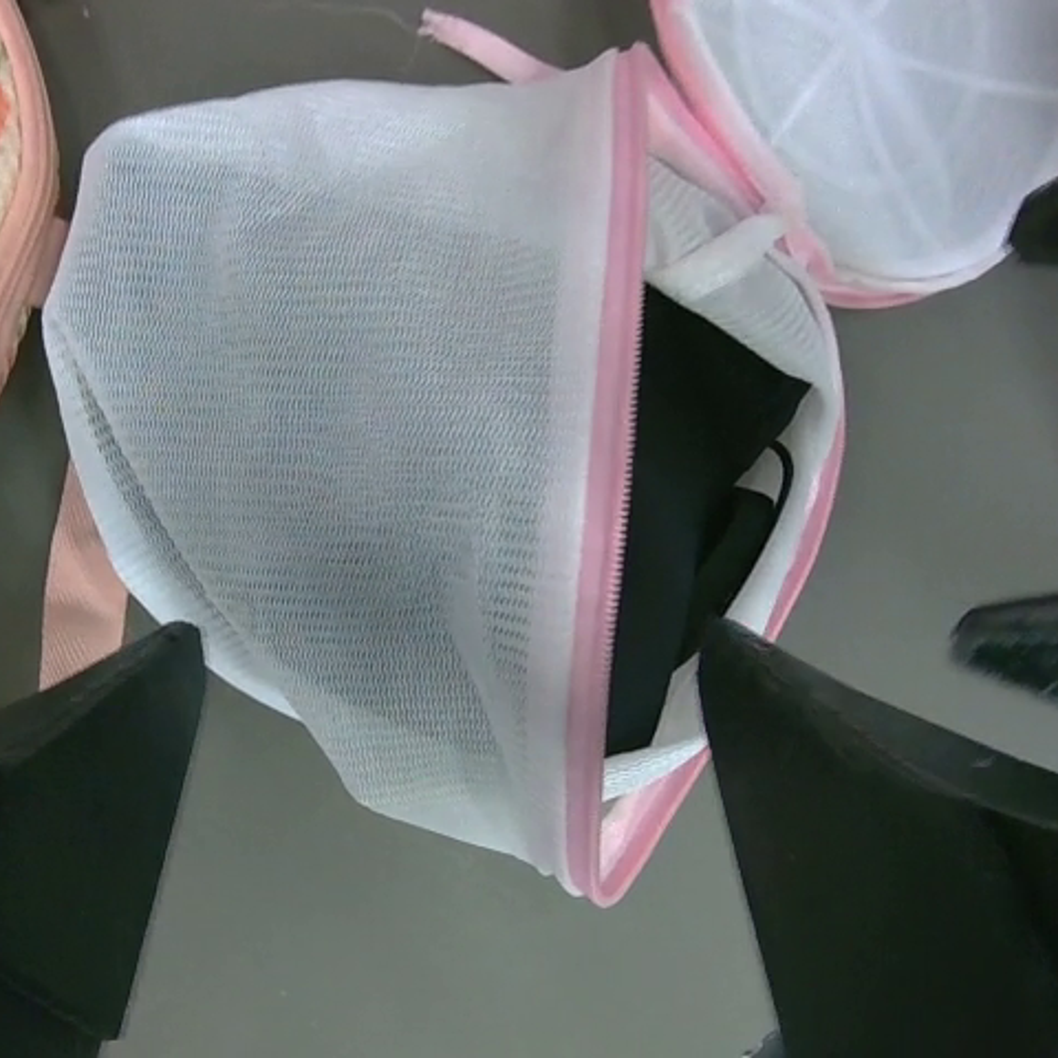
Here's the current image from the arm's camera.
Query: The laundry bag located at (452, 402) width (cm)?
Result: Close to 17.4 centimetres.
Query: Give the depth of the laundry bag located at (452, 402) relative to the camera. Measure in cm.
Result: That's 14.0 centimetres.
